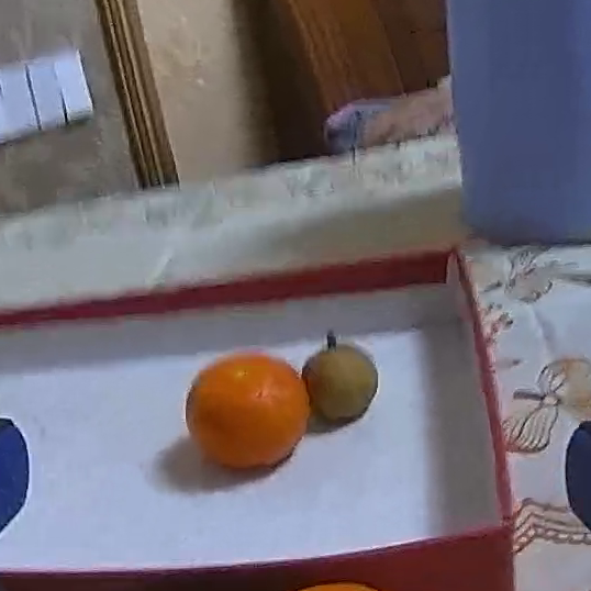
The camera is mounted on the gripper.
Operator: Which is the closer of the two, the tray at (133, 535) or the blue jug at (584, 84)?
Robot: The tray
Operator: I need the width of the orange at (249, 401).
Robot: About 4.3 centimetres
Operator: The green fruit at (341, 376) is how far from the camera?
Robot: About 29.7 centimetres
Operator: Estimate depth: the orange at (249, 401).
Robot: About 27.3 centimetres
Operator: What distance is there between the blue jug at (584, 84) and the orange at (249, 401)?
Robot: About 25.9 centimetres
